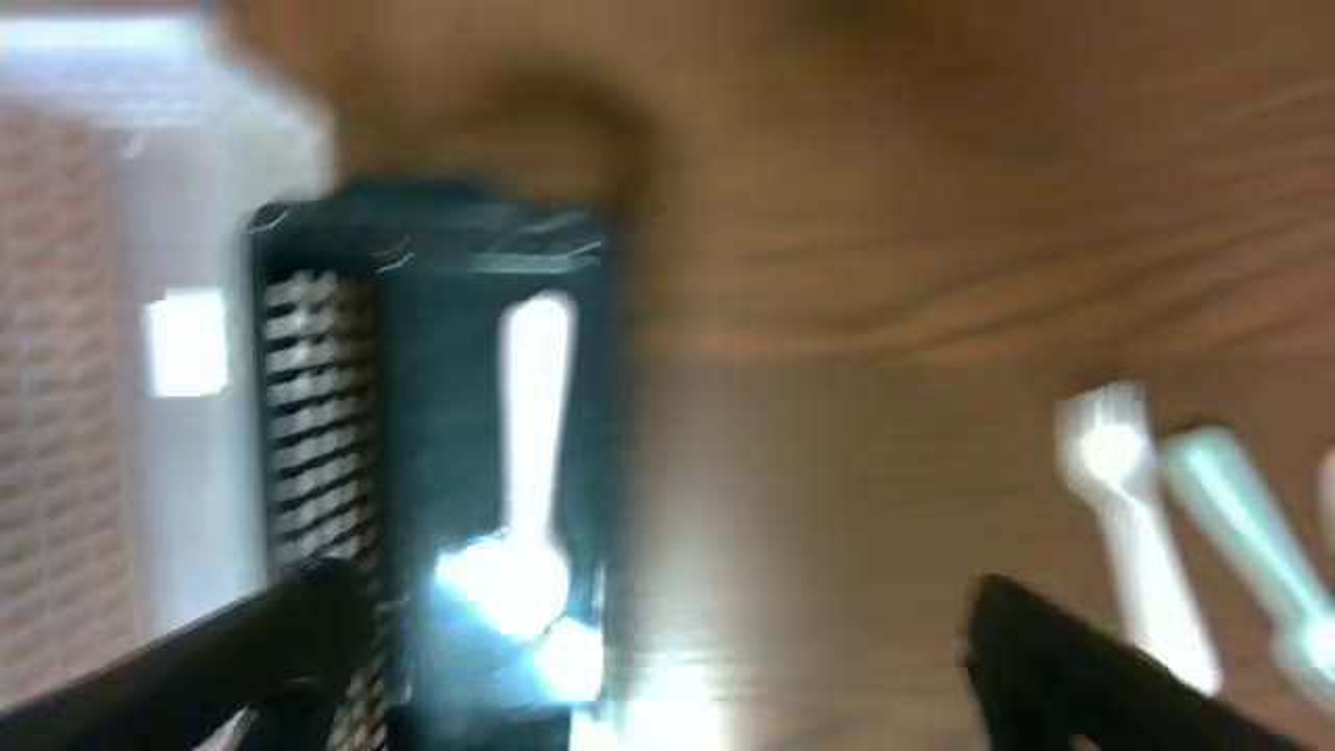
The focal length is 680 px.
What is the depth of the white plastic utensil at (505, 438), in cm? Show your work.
Physical size ≈ 15.4 cm
Opposite edges: (501, 632), (508, 311)
Size in pixels = √((508 − 501)² + (632 − 311)²) = 321 px
Distance from the camera = focal length × physical size / size in pixels = 680 × 15.4 / 321 = 32.6 cm
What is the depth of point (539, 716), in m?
0.331
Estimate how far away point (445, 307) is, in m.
0.307
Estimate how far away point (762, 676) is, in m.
0.331
